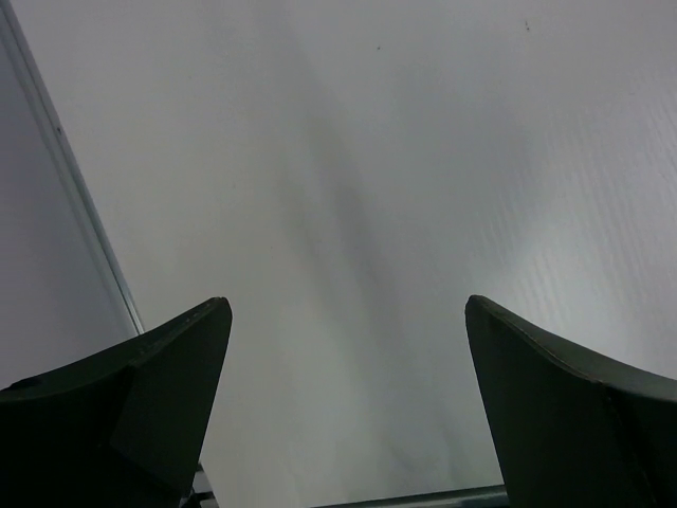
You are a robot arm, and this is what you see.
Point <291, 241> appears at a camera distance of twelve inches.
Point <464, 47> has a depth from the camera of nine inches.
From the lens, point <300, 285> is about twelve inches away.
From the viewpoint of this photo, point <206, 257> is thirteen inches away.
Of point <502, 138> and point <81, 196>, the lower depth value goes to point <502, 138>.
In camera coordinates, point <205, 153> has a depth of twelve inches.
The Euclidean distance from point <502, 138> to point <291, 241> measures six inches.
